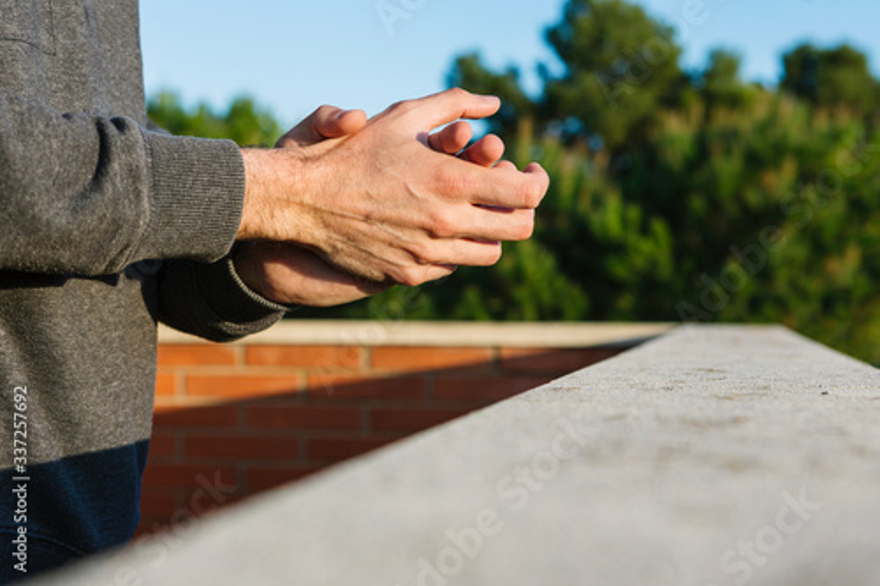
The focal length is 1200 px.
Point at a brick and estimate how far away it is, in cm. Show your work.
Position in the image: (430, 358)
Edges: (374, 358), (491, 358)
Apparent size = 491 - 374 = 117 px
True size ≈ 20.0 cm
Distance from the camera = focal length · true size / apparent size = 1200 · 20.0 / 117 = 205.1 cm
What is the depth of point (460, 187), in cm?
126.3
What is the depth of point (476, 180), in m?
1.266
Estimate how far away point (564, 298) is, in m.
2.799
